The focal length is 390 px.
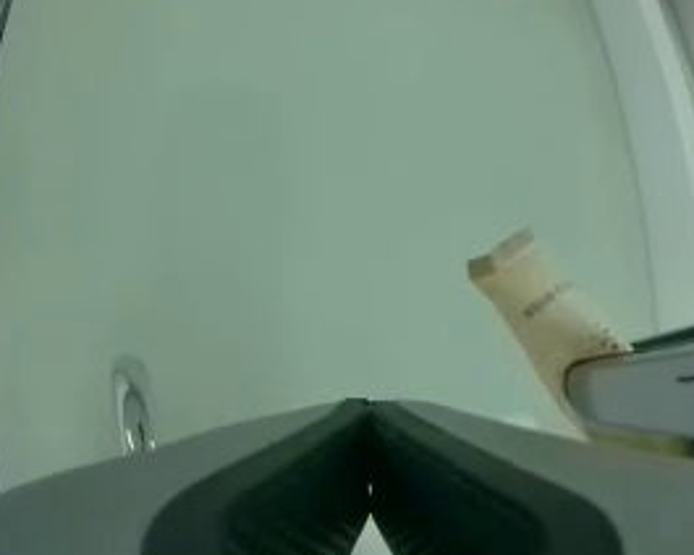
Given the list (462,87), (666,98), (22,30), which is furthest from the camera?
(666,98)

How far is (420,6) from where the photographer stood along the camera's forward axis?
0.663 m

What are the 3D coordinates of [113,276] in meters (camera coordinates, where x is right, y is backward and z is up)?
(-0.294, -0.466, -0.005)

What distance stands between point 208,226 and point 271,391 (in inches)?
9.43

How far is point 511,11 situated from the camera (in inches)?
30.62

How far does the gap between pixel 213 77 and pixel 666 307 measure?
1.254 meters

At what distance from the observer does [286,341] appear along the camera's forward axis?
55.2 cm

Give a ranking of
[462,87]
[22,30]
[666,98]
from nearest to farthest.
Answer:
1. [22,30]
2. [462,87]
3. [666,98]

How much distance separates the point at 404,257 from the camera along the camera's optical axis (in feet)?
2.064

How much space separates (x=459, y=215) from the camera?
26.69 inches

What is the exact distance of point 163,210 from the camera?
49.0 centimetres

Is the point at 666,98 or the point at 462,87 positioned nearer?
the point at 462,87

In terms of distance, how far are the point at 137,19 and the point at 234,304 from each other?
439mm

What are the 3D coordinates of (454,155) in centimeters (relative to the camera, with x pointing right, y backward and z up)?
(19.6, -67.9, 22.0)

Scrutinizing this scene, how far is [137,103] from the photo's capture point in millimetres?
471

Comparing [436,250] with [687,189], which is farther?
[687,189]

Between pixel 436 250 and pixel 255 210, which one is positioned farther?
pixel 436 250

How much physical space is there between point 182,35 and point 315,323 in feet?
1.537

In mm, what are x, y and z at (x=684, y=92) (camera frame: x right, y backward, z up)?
(1053, -896, 537)

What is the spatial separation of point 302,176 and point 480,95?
42.7 centimetres

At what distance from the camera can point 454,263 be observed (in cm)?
66.9

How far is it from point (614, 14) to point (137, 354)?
58.80 inches

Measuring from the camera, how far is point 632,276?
921mm
